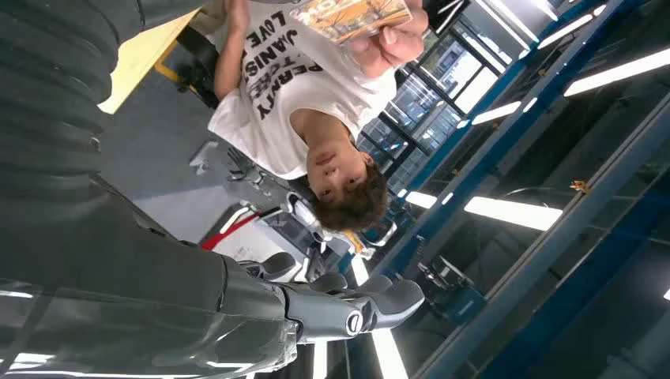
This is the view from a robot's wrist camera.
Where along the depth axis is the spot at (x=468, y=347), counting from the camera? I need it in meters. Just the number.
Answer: 2.201
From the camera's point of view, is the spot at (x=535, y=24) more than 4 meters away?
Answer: yes
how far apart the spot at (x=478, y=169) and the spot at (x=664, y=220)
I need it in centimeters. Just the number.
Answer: 202.4
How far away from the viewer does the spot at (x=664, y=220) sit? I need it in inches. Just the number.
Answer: 76.0
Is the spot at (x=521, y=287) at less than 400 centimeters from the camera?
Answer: yes
